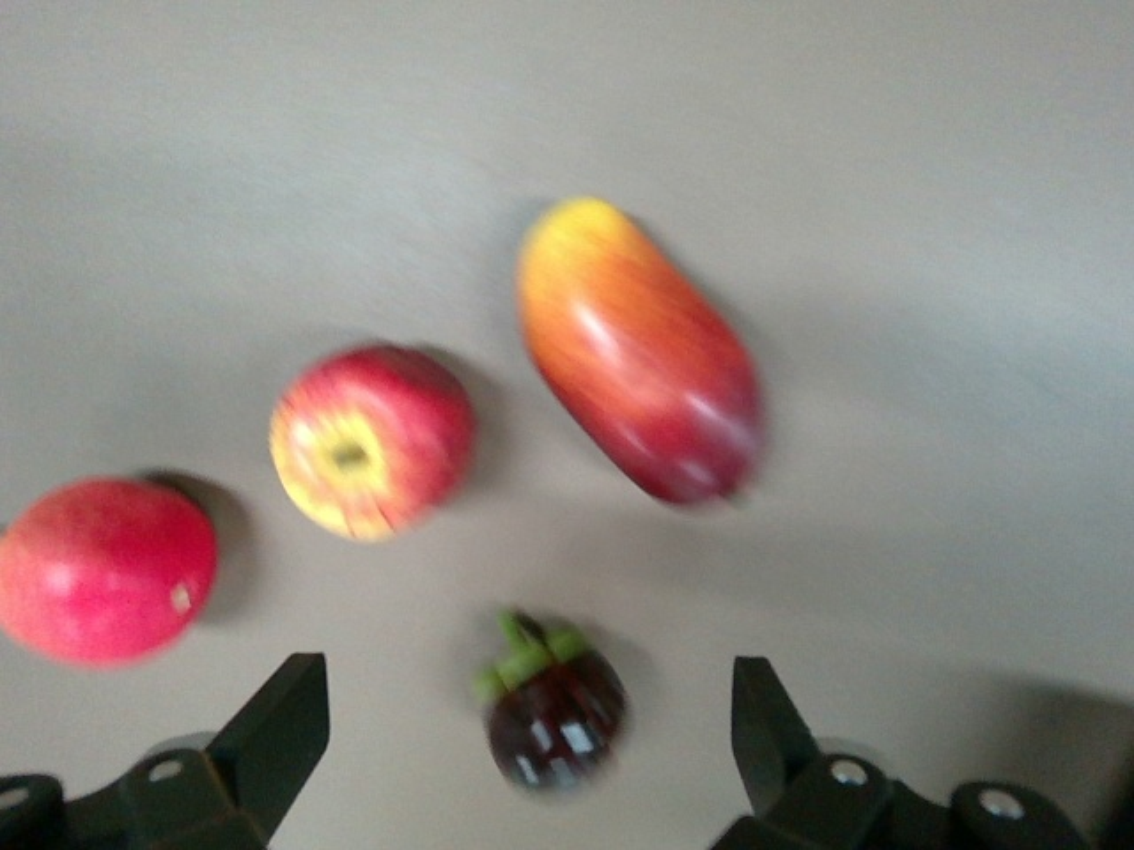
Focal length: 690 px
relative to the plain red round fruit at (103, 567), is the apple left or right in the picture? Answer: Right
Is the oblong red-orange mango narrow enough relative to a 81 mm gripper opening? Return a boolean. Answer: True
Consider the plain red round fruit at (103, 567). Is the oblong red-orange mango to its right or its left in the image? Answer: Right
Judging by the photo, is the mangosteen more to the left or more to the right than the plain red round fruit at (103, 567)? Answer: Right
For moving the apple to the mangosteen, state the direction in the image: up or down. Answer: Down
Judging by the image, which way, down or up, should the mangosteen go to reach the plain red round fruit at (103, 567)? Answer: Up
